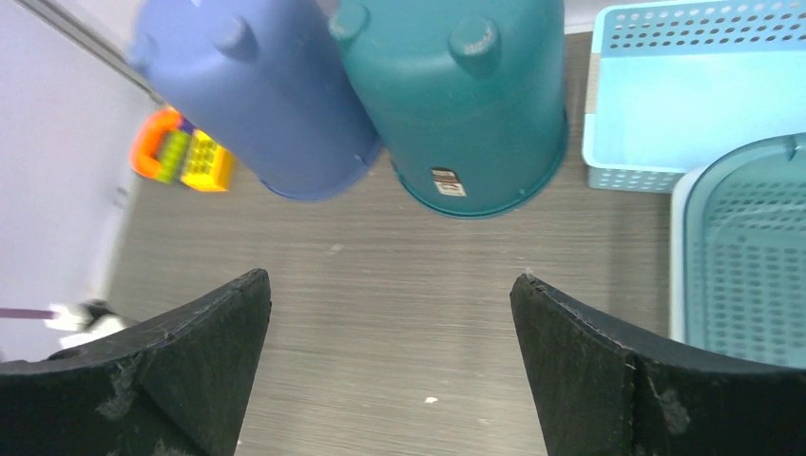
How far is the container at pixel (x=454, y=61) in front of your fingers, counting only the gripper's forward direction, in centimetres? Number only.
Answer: 22.1
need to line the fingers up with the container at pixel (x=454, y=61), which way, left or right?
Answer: right
